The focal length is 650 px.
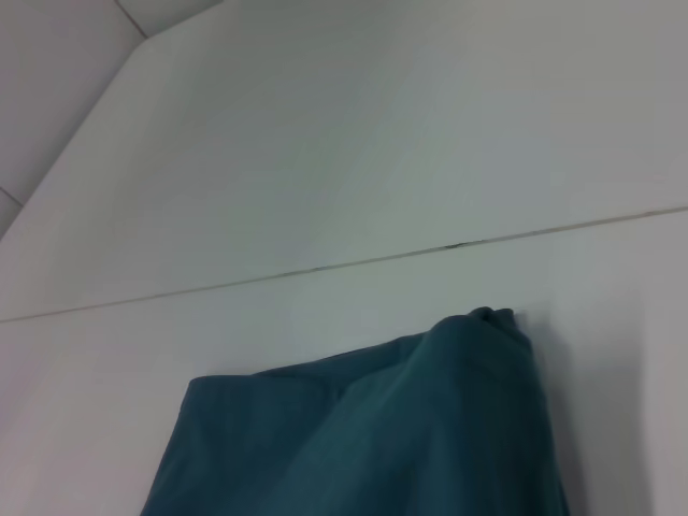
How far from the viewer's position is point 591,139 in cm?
42.0

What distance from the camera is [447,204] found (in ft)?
1.480

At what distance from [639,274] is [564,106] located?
161mm

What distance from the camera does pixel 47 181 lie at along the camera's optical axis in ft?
3.144

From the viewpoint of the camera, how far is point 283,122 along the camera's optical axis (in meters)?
0.669

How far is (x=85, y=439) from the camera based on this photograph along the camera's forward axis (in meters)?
0.505

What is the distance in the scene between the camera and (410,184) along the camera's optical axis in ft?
1.606

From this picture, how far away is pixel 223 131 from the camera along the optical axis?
732mm

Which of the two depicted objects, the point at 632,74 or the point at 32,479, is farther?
the point at 32,479

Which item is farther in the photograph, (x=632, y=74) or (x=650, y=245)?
(x=632, y=74)

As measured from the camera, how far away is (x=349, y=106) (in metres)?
0.614

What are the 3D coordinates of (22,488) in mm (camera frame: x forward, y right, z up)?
(509, -254, -177)

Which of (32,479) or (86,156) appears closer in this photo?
(32,479)

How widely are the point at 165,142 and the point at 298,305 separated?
16.86 inches

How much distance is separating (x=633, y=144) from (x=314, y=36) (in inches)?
18.57

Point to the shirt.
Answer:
[430,430]

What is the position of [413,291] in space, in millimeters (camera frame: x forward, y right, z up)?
(415, 41, -20)

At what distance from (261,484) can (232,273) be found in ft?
0.678
